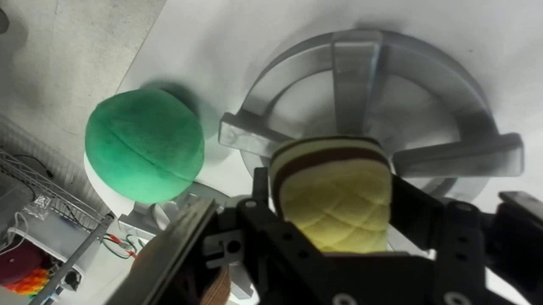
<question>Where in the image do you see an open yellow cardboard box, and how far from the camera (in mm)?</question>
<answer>No open yellow cardboard box in view, so I can't say.</answer>
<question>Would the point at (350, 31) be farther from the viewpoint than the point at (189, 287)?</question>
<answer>Yes.</answer>
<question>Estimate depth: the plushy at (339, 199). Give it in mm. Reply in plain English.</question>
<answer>The depth is 126 millimeters.</answer>
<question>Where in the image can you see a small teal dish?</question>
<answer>This image doesn't seem to have a small teal dish in it.</answer>
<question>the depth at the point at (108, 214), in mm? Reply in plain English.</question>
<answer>Close to 1120 millimeters.</answer>
